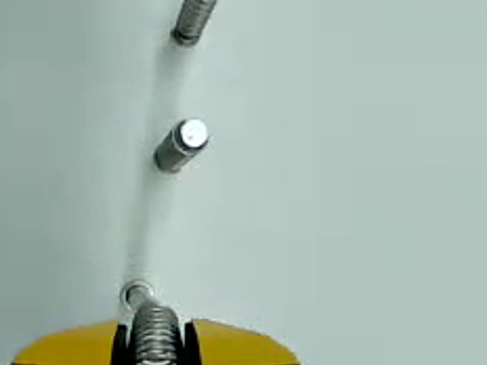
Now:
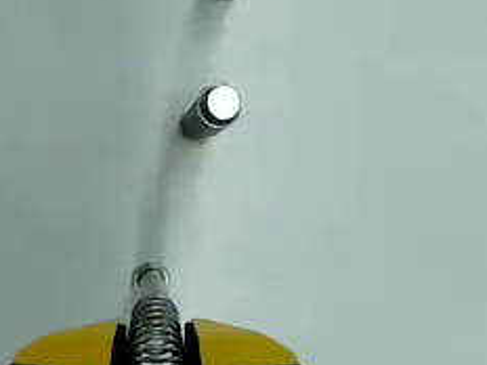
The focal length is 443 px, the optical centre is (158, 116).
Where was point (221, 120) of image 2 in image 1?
[193, 148]
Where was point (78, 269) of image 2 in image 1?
[69, 291]
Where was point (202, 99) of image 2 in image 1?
[176, 131]
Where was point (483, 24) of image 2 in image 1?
[429, 48]
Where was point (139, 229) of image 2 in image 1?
[121, 252]
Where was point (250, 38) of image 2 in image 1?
[213, 77]
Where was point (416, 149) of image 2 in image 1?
[371, 167]
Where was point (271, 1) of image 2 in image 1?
[231, 42]
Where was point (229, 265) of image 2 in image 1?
[206, 280]
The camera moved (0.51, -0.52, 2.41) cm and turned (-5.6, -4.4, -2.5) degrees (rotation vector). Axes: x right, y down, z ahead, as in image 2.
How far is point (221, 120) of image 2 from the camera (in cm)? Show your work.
Same point in image 1: (193, 148)
Lens distortion: small
Without the rotation = (193, 148) rotated by (5.6, 4.4, 2.5) degrees = (227, 107)
Parallax in y = 107 - 120 = -13 px
Pixels from centre = 107 - 116 = -9 px
Depth = (focal length · move down - pixels from centre · move ahead) / parallax = (443 · (-0.52) - (-9) · 2.41) / (-13) = (-230.36 - (-21.69)) / (-13) = -208.67 / (-13) = 16.1 cm
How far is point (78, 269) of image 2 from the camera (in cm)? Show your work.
Same point in image 1: (69, 291)
Lens distortion: too large to triangulate
Estimated depth ≈ 19.7 cm
